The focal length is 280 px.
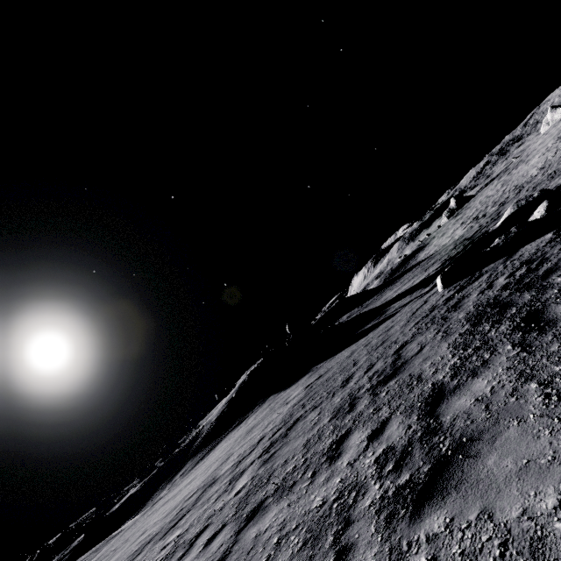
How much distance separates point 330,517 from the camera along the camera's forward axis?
3768 mm

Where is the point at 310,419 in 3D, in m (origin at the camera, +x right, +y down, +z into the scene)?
(0.91, 4.18, 8.44)

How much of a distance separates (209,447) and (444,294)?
17231 mm

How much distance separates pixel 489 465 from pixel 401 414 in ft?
7.30

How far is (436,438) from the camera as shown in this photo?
373 centimetres

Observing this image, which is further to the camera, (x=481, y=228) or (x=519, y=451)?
(x=481, y=228)

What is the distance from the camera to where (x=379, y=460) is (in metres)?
4.16

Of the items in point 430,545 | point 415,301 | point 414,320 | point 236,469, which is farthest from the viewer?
point 415,301

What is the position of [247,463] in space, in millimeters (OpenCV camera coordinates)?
(-1053, 5854, 8984)

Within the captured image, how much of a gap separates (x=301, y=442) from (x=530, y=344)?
548cm

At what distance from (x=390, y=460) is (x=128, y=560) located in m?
10.1

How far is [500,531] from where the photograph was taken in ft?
7.22

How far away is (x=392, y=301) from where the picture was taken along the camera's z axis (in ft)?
71.5

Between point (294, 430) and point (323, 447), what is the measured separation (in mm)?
2826

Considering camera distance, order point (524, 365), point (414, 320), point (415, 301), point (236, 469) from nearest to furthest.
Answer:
point (524, 365)
point (236, 469)
point (414, 320)
point (415, 301)

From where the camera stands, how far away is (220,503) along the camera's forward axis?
7395 millimetres

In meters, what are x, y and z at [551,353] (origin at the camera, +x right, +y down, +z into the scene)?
(3.56, 0.96, 3.68)

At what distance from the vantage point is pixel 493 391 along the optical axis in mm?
3787

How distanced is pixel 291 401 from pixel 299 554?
981cm

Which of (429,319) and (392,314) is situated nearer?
(429,319)

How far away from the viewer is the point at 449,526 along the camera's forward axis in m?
2.53

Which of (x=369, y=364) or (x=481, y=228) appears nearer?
(x=369, y=364)

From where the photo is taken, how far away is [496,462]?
2783 mm
